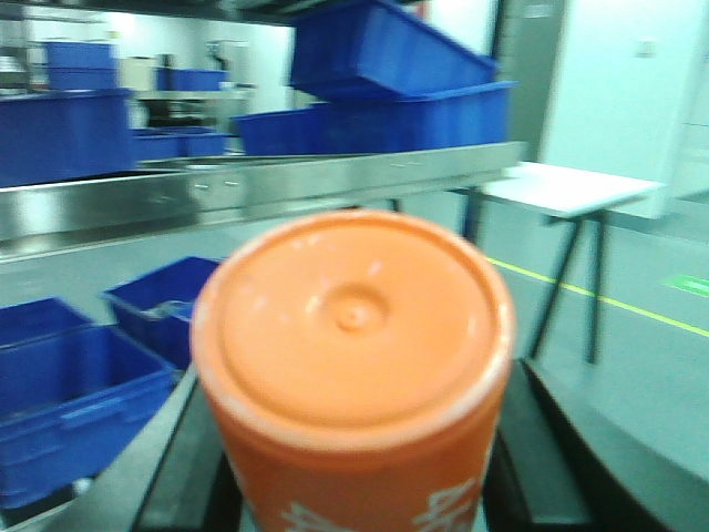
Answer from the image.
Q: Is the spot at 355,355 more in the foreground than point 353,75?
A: Yes.
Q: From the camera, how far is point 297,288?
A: 3.3 inches.
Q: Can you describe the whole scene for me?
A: An orange, round-ended container with white markings fills the foreground, between the dark fingers of a gripper. Behind it, blue plastic bins sit on and below a long metal counter or conveyor, with a small white-topped table to the right. The room has pale walls and a smooth greenish-grey floor with a yellow line on it.
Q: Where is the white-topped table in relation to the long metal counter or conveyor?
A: The white-topped table stands next to the right-hand end of the long metal structure.
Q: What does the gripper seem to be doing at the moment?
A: Holding an orange container
